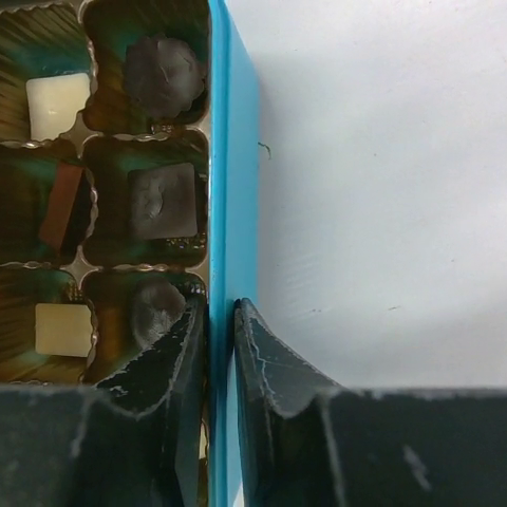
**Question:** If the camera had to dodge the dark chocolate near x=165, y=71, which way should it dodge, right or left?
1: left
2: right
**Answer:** 2

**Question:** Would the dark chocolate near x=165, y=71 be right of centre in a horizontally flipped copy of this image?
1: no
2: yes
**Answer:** 2

